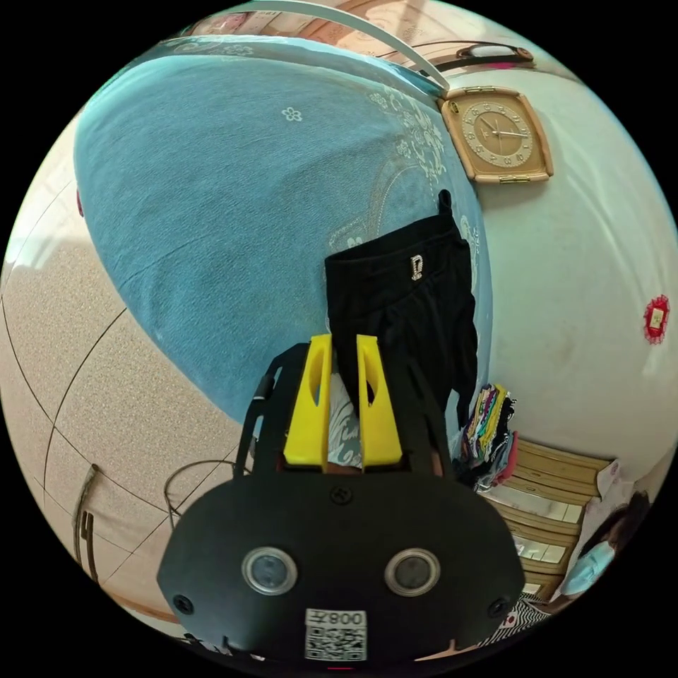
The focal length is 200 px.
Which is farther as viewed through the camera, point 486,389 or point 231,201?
point 486,389

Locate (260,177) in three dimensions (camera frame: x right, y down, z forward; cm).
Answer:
(-7.0, -14.6, 12.8)

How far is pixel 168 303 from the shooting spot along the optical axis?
112 mm

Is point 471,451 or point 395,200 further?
point 471,451

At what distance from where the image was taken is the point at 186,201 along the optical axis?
0.097 meters

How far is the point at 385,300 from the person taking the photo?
25.6 centimetres

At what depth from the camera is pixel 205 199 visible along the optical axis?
0.347ft

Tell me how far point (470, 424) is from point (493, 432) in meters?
0.162

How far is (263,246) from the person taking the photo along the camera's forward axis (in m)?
0.148

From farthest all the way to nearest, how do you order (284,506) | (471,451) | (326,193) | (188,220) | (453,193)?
(471,451) → (453,193) → (326,193) → (188,220) → (284,506)

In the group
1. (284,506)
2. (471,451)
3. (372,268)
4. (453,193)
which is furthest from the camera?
(471,451)

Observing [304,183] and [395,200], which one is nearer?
[304,183]

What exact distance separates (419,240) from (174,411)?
932 mm

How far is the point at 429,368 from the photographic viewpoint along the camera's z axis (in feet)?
1.213

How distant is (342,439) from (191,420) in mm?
725

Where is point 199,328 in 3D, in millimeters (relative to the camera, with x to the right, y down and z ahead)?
(-108, -13, 129)

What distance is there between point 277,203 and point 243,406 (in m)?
0.188

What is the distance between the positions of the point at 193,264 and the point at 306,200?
122 mm

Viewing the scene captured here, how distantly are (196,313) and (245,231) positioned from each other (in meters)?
0.075

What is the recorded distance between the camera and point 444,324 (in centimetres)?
39.9

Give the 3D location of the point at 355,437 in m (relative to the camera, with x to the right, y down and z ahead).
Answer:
(0.022, 0.135, 0.272)

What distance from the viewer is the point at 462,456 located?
1153mm

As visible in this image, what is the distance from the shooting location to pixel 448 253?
360 millimetres
